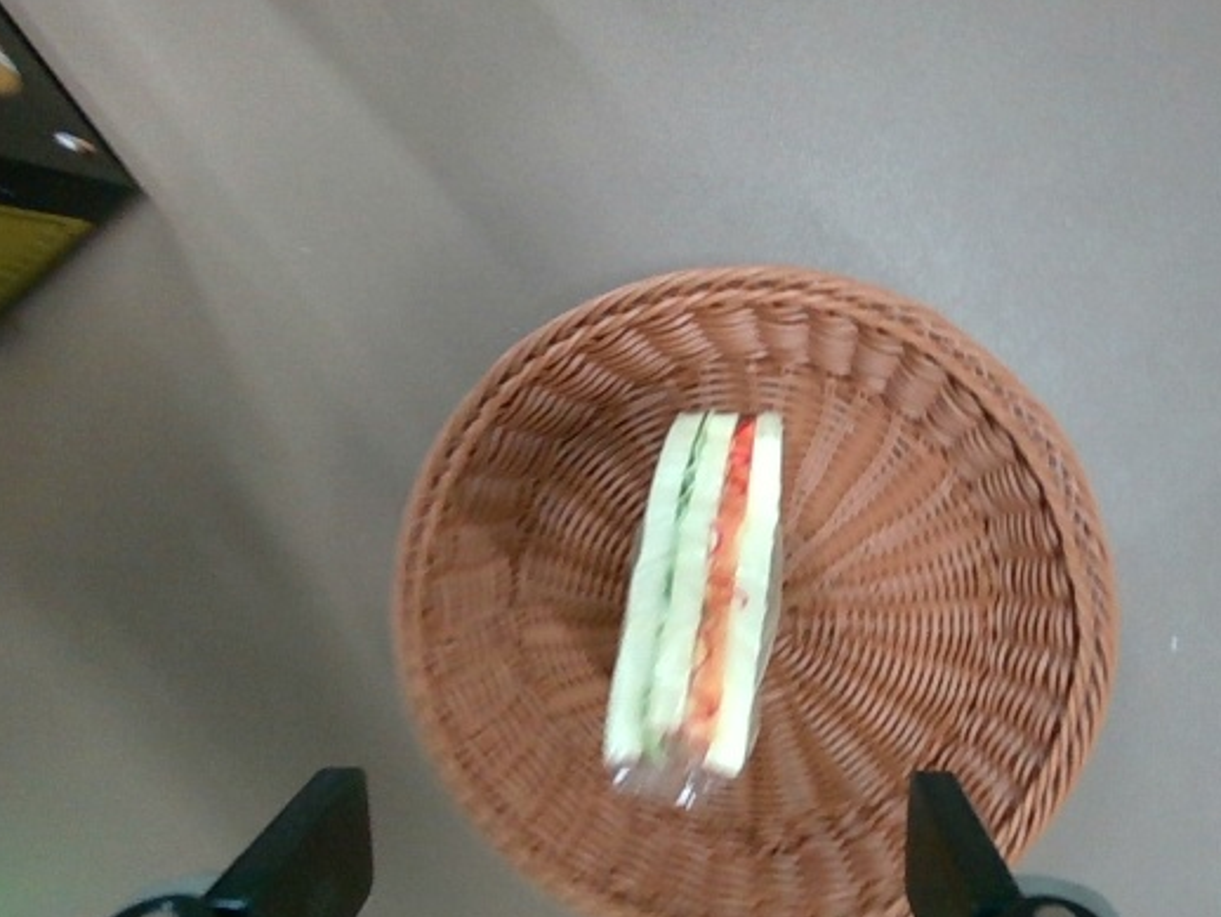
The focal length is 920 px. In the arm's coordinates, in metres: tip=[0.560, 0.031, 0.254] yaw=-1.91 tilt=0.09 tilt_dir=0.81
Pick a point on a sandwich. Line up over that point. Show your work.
Sandwich: pixel (703, 602)
Going straight down, the gripper lands at: (715, 572)
Error right in the image ≈ -0.004 m
Error up in the image ≈ -0.009 m
Image right, in the arm's axes = (cos(yaw), sin(yaw)) = (cos(-1.91), sin(-1.91)) = (-0.333, -0.943)
Image up, in the arm's axes = (-sin(yaw), cos(yaw)) = (0.943, -0.333)
Move = error right · image right + error up · image up = -0.004 · (-0.333, -0.943) + (-0.009) · (0.943, -0.333) = (-0.007, 0.007) m
Goal = tip + move = (0.560, 0.031) + (-0.007, 0.007) = (0.553, 0.038) m
Length of the move = √((-0.007)² + 0.007²) = 0.010 m
Lined up already (within 0.02 m)? 0.010 < 0.02, so yes
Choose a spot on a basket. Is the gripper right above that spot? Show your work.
Basket: pixel (944, 623)
Going straight down, the gripper lands at: (715, 572)
Error right in the image ≈ 0.094 m
Error up in the image ≈ -0.038 m
Image right, in the arm's axes = (cos(yaw), sin(yaw)) = (cos(-1.91), sin(-1.91)) = (-0.333, -0.943)
Image up, in the arm's axes = (-sin(yaw), cos(yaw)) = (0.943, -0.333)
Move = error right · image right + error up · image up = 0.094 · (-0.333, -0.943) + (-0.038) · (0.943, -0.333) = (-0.067, -0.076) m
Goal = tip + move = (0.560, 0.031) + (-0.067, -0.076) = (0.493, -0.045) m
Length of the move = √((-0.067)² + (-0.076)²) = 0.101 m
Lined up (within 0.02 m)? 0.101 ≥ 0.02, so no
